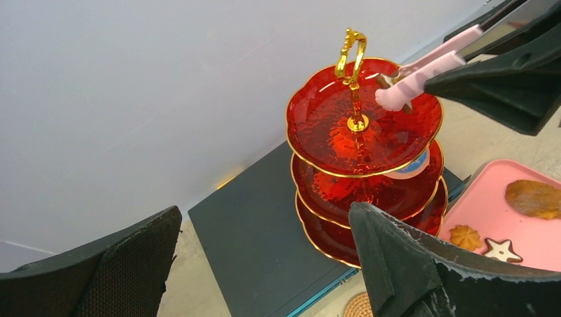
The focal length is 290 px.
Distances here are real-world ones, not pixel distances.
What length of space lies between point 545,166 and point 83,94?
74.8 centimetres

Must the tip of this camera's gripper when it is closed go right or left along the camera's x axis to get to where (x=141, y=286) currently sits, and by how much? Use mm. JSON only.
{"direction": "left", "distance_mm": 45}

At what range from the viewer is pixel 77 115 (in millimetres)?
421

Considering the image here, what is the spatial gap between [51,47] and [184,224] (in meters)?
0.41

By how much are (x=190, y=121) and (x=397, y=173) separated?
36.9 centimetres

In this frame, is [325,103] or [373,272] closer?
[373,272]

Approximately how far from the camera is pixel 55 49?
0.36 m

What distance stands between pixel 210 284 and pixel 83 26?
46.8 centimetres

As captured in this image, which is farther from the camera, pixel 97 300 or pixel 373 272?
pixel 373 272

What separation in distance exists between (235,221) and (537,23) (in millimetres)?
497

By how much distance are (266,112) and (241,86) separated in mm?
89

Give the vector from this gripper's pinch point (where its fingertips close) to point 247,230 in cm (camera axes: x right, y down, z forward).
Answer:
(-6.2, 10.5, 38.7)

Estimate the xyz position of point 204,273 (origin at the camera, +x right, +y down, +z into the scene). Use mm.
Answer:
(-160, 223, 565)

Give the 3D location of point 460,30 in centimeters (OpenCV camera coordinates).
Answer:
(13.9, -10.5, 22.3)

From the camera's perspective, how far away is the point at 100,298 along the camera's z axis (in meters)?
0.08

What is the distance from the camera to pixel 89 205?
531 mm

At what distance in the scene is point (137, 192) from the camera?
568 millimetres

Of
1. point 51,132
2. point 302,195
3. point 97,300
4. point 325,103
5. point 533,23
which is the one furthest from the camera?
point 51,132

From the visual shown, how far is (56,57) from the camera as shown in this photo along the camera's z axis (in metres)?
0.37

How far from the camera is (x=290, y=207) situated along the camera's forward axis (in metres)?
0.53

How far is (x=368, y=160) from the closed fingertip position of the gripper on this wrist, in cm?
15.6

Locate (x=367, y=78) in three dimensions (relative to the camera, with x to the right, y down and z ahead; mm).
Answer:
(93, -93, 318)

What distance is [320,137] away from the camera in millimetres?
302

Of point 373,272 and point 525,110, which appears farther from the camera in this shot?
point 525,110

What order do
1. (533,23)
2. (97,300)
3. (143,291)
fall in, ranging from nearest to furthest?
1. (97,300)
2. (143,291)
3. (533,23)

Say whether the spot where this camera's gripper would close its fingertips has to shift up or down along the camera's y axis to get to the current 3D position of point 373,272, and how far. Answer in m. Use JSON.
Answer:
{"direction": "down", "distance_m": 0.021}

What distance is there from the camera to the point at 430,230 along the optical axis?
41.5 centimetres
